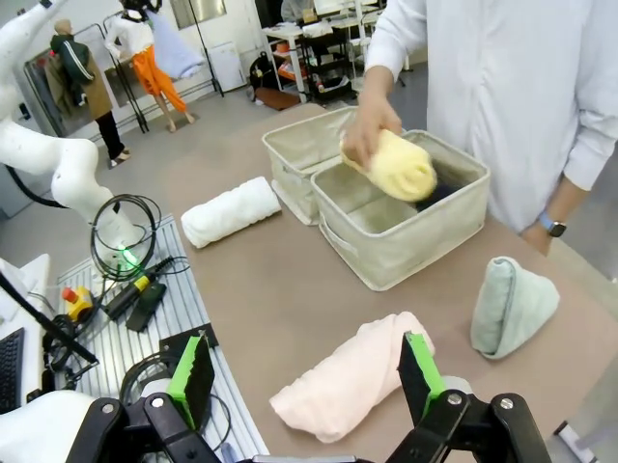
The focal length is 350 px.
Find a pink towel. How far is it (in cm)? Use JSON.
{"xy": [326, 402], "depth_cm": 40.3}
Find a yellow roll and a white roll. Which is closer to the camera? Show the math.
Yellow roll: at (402, 171), depth ≈ 51.4 cm
White roll: at (252, 202), depth ≈ 74.2 cm
Comparison: 51.4 < 74.2
Closer: yellow roll
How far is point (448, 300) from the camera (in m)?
0.558
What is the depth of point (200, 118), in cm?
358.5
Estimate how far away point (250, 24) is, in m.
3.730
